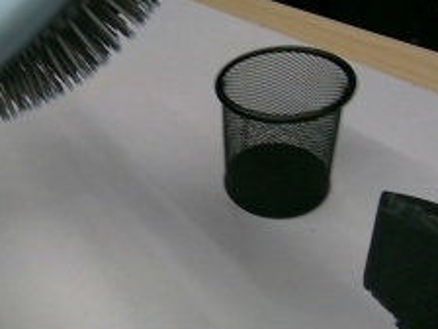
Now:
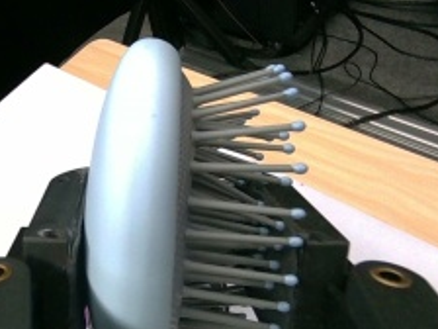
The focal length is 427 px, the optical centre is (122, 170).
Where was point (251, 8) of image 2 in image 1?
hidden
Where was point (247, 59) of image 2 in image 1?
hidden
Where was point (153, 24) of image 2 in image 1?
hidden
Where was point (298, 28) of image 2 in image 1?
hidden
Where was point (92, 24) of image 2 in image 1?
hidden
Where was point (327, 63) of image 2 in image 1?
hidden
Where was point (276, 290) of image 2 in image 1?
on the gripper
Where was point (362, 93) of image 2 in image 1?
out of view
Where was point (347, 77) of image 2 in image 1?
out of view
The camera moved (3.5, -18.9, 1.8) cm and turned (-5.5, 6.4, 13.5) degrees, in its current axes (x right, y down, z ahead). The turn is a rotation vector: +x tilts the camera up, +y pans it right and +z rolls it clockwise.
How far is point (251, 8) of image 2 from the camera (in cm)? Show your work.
Same point in image 1: hidden, so can't triangulate
Depth ~ 137.2 cm
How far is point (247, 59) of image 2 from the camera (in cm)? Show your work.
Same point in image 1: hidden, so can't triangulate
Depth ~ 150.9 cm
